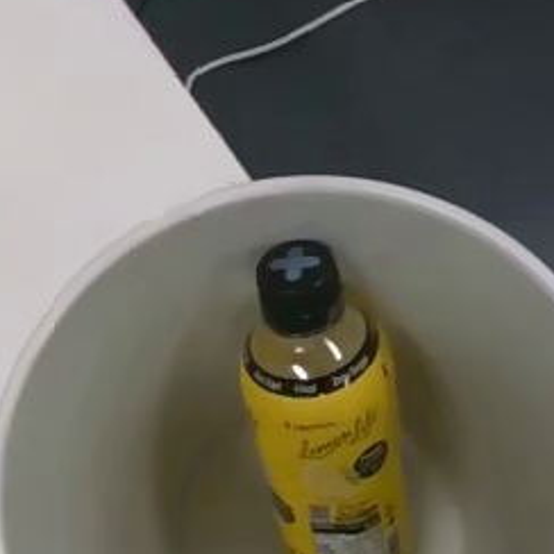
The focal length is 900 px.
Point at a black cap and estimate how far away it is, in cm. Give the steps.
Pixel: (294, 287)
Edges: (292, 242), (307, 332)
Apparent size = √((307 - 292)² + (332 - 242)²) = 91 px
Physical size ≈ 3.4 cm
Depth = focal length × physical size / apparent size = 900 × 3.4 / 91 = 33.6 cm
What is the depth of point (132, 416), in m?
0.40
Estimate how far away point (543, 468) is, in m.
0.34
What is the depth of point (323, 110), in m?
1.40
